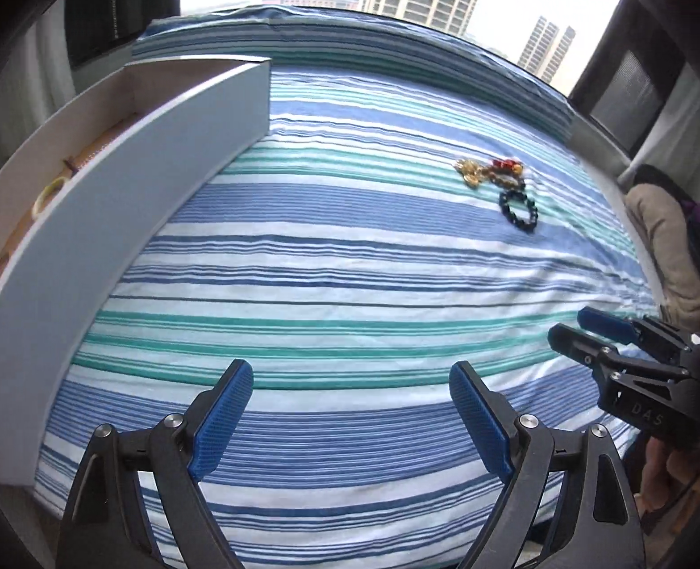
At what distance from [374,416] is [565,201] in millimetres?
478

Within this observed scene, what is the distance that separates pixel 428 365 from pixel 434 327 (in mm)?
31

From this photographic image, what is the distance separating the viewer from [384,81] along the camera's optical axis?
0.433m

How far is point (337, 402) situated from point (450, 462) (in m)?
0.092

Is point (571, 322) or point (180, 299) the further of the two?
point (571, 322)

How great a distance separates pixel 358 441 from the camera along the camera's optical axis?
0.504ft

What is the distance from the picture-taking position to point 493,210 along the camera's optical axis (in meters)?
0.288

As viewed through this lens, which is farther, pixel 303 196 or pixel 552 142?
pixel 552 142

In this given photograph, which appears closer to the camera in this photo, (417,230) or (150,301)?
(150,301)

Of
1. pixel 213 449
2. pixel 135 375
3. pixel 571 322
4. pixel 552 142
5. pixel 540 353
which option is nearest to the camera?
pixel 213 449

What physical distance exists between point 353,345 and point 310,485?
0.099m

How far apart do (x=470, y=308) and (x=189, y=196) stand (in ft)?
0.890

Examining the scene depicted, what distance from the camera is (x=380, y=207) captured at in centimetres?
25.2

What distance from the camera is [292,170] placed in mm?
257

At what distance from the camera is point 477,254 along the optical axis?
24.5 centimetres

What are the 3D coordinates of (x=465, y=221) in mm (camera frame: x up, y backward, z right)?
(66, -266, 122)

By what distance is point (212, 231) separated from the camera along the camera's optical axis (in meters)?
0.208

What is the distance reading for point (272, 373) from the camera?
166 millimetres

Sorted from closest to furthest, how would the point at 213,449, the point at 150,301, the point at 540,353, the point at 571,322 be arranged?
the point at 213,449
the point at 150,301
the point at 540,353
the point at 571,322

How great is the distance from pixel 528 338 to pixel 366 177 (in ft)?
0.737

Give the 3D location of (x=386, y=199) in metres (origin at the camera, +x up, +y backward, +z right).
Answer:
(0.083, -0.259, 0.036)

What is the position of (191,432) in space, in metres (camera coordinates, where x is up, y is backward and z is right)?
(-0.043, -0.062, -0.046)

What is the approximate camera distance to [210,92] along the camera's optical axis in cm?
16.6
